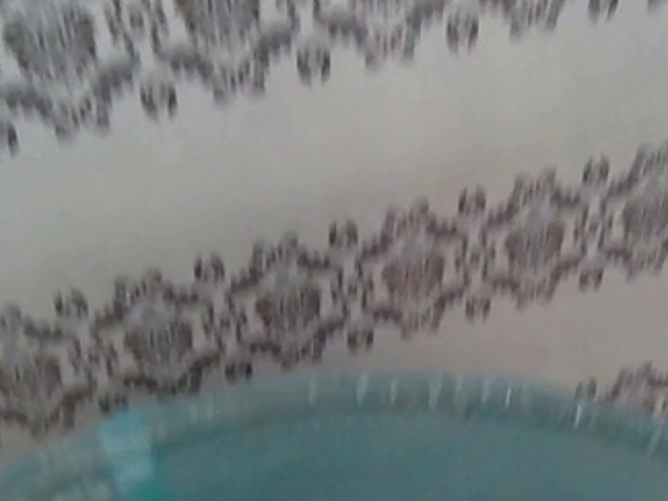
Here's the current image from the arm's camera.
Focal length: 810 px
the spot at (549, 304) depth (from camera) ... 40.4 cm
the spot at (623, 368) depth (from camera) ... 43.8 cm
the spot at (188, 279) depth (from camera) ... 35.2 cm
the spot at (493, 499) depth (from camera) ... 20.0 cm
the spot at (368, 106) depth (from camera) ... 33.2 cm
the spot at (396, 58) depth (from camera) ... 32.6 cm
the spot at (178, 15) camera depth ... 29.9 cm
